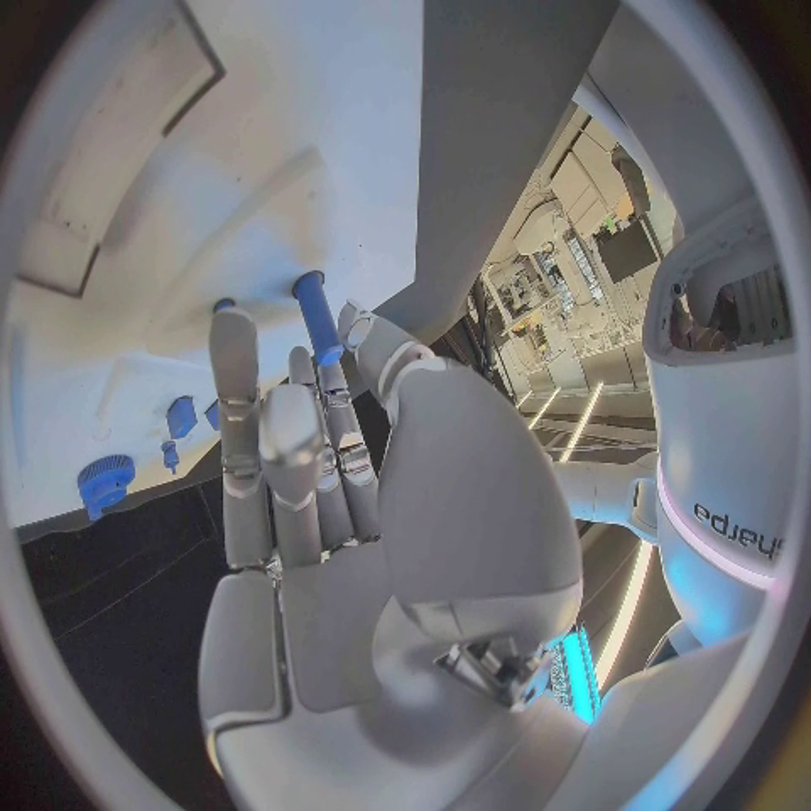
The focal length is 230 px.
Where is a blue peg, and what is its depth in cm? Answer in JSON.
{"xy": [316, 315], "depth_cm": 11.6}
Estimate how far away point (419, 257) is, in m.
0.196
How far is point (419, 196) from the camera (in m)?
0.125
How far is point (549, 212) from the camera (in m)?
1.581
